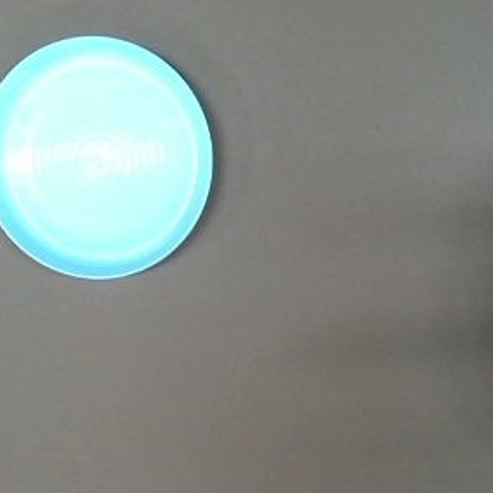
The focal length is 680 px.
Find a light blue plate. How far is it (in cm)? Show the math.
Location: (94, 148)
Opposite edges: (96, 37), (96, 278)
Size in pixels = 278 - 37 = 241 px
Actual size ~ 18.5 cm
Depth = focal length * actual size / size in pixels = 680 * 18.5 / 241 = 52.2 cm
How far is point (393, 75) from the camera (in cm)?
51.6
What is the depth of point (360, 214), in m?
0.539
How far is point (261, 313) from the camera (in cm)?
55.9
